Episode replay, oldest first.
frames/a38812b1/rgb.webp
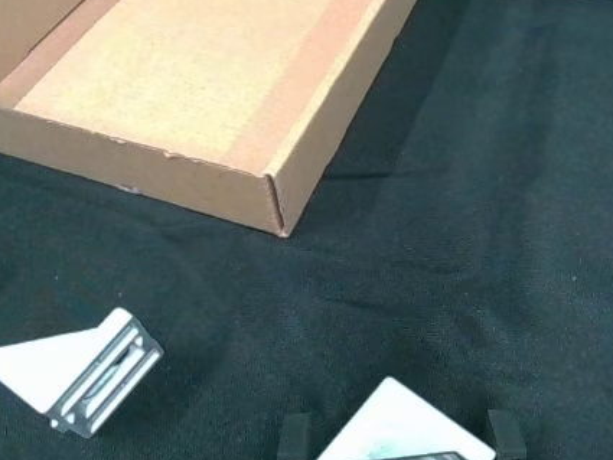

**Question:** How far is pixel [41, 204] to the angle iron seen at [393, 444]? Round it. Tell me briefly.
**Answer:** Estimated: 8 inches.

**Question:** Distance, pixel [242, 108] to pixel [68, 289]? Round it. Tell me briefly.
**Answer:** They're about 5 inches apart.

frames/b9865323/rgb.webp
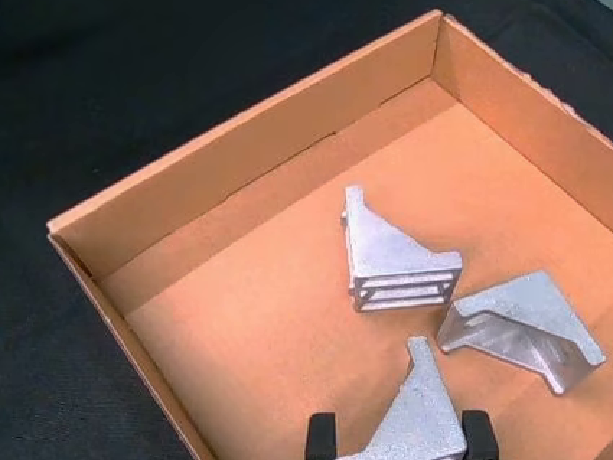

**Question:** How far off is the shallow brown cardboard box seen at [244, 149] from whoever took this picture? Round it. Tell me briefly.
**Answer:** Roughly 10 inches.

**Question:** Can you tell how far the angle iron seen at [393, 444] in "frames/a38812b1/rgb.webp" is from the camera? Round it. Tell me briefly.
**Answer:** I'd estimate 7 inches.

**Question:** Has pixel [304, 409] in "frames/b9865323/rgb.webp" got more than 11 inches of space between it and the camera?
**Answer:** No.

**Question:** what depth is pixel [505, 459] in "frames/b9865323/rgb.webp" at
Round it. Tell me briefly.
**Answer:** Close to 8 inches.

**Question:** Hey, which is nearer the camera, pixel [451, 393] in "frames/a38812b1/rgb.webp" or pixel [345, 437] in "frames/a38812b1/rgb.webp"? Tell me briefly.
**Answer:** Should be pixel [345, 437] in "frames/a38812b1/rgb.webp".

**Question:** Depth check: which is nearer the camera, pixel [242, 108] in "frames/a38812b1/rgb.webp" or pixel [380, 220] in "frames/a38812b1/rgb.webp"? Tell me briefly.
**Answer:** That's pixel [380, 220] in "frames/a38812b1/rgb.webp".

